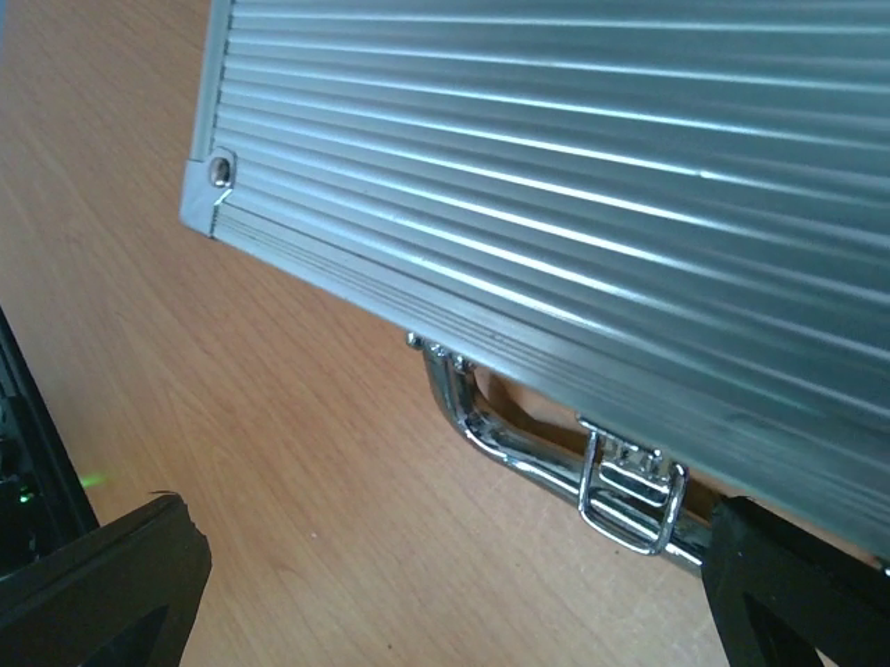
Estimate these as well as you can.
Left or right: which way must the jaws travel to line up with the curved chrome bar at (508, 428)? right
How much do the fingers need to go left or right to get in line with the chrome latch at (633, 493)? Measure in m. right: 0.037 meters
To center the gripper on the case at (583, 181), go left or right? right
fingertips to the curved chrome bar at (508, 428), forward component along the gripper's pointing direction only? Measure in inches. about 1.7 inches
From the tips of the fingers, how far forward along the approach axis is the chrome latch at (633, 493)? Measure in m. about 0.015 meters
